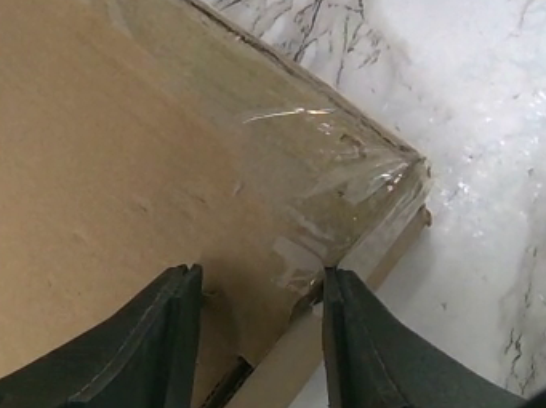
Q1. how much to nudge the hand left or right for the box at 18,125
Roughly is fine.
A1. 7 cm left

Q2. Advance the TCP 2.3 cm along its approach direction: would it remain short of the box at 18,125? True or false?
A2. True

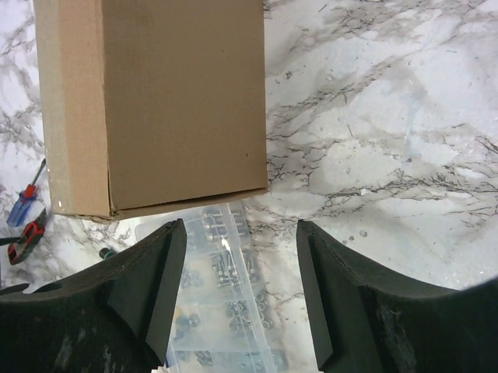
Q3. how much to nudge the hand left or right for the box at 152,83
Roughly is fine.
A3. 5 cm left

Q4. Advance the TCP 7 cm along its approach direction: would it remain short of the box at 152,83? True or false?
A4. True

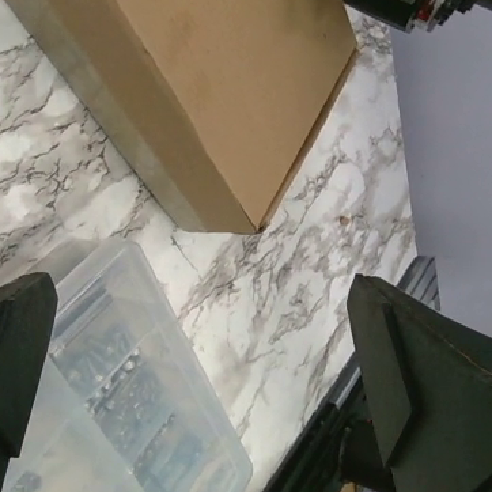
Q5. Advance the TCP 8 cm along its approach direction: would it remain short of the box at 207,50? True or false?
A5. True

